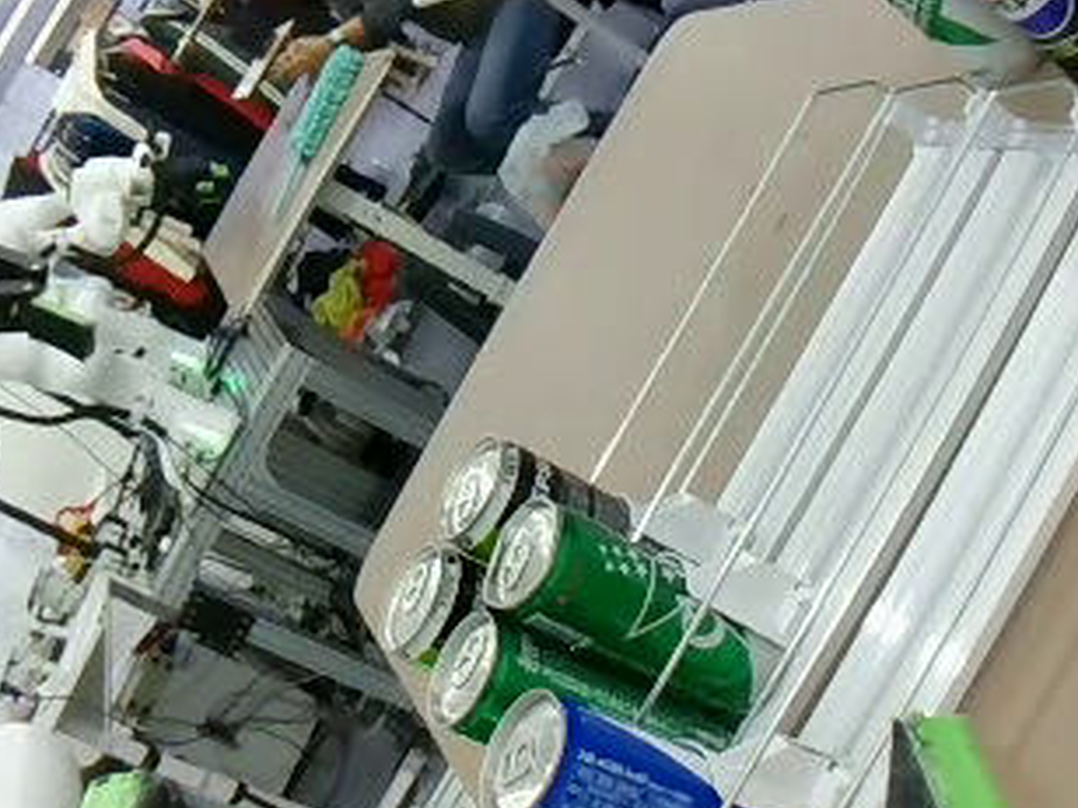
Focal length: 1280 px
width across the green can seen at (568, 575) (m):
0.048
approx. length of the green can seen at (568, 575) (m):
0.129
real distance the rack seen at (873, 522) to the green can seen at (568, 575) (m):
0.149
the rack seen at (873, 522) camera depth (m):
0.561
